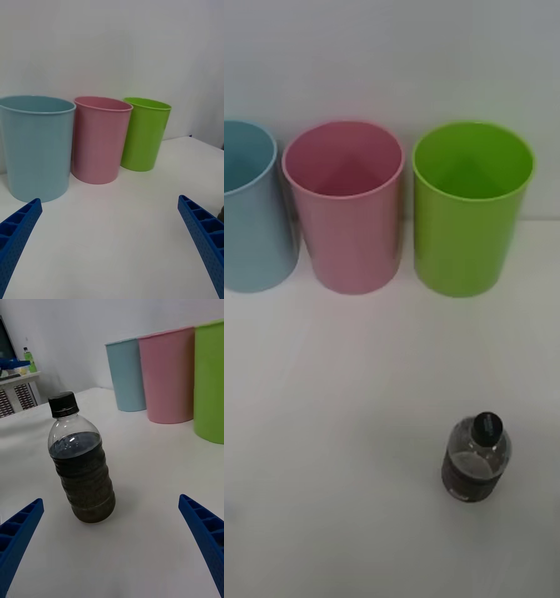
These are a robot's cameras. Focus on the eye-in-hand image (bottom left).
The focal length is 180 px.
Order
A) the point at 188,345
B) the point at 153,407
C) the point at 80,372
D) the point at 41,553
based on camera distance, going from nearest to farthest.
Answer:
1. the point at 41,553
2. the point at 188,345
3. the point at 153,407
4. the point at 80,372

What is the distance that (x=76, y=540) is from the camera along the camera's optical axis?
25.4 cm

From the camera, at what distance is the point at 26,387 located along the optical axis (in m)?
2.774

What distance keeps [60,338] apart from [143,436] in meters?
1.138

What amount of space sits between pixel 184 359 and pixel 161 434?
18.4 centimetres

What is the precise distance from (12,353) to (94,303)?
2.622 meters

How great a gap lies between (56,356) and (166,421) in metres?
1.280

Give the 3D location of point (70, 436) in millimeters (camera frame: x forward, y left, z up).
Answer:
(210, 45, 16)

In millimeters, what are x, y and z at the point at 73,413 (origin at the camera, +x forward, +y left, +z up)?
(209, 42, 42)

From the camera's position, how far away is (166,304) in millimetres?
530

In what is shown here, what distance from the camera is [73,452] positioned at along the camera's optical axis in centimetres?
20.9

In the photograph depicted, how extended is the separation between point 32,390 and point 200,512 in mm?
3180

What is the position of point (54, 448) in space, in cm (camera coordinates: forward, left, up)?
(21.3, 6.5, 0.2)

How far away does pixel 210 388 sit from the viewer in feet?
1.156

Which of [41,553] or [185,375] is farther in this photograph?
[185,375]

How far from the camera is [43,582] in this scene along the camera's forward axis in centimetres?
21.3

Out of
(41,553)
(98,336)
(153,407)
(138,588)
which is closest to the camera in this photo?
(138,588)

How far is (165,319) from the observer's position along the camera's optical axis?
1.811ft

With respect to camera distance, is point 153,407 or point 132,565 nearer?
point 132,565

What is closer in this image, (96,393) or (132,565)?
(132,565)

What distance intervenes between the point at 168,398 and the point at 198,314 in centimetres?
22.8

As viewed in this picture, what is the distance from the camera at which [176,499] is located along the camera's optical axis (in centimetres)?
28.3

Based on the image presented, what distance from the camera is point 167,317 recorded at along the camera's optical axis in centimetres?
54.3
